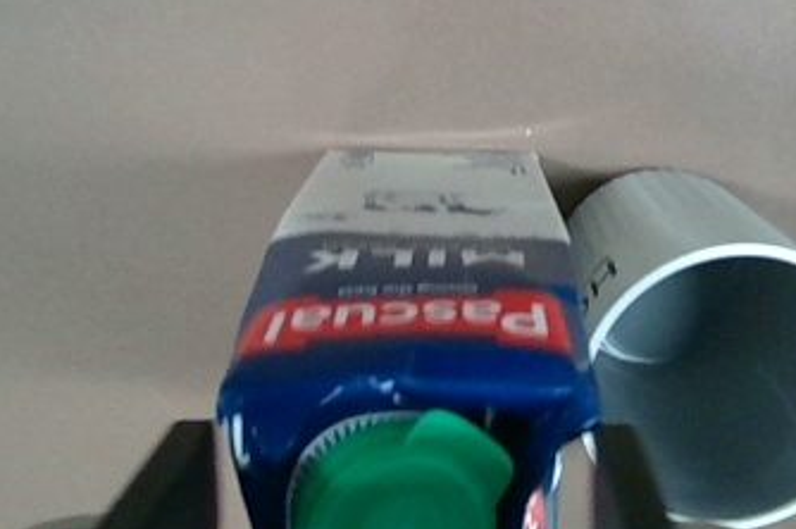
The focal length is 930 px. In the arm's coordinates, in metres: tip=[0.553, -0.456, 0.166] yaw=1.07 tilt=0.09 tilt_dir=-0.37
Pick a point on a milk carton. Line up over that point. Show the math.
Milk carton: pixel (403, 403)
Spot straight below the gripper: (402, 500)
Error right in the image ~ 0.002 m
Error up in the image ~ 0.024 m
Image right, in the arm's axes = (cos(yaw), sin(yaw)) = (cos(1.07), sin(1.07)) = (0.480, 0.877)
Image up, in the arm's axes = (-sin(yaw), cos(yaw)) = (-0.877, 0.480)
Move = error right * image right + error up * image up = 0.002 * (0.480, 0.877) + 0.024 * (-0.877, 0.480) = (-0.020, 0.013) m
New position = tip + move = (0.553, -0.456) + (-0.020, 0.013) = (0.533, -0.443) m
Length of the move = sqrt((-0.020)**2 + 0.013**2) = 0.024 m
Lined up already (within 0.02 m)? 0.024 >= 0.02, so no
